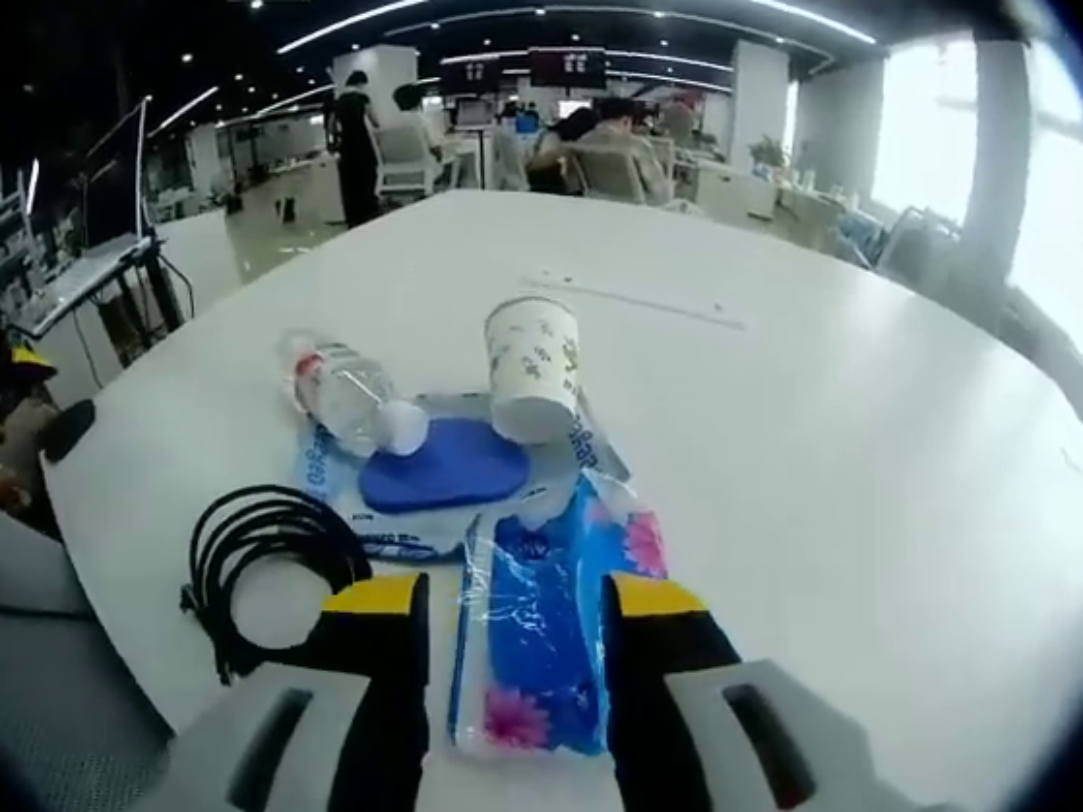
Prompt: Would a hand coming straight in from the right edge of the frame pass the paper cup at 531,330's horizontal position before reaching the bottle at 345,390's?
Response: yes

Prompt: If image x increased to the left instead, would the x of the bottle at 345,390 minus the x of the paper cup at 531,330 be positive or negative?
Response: positive

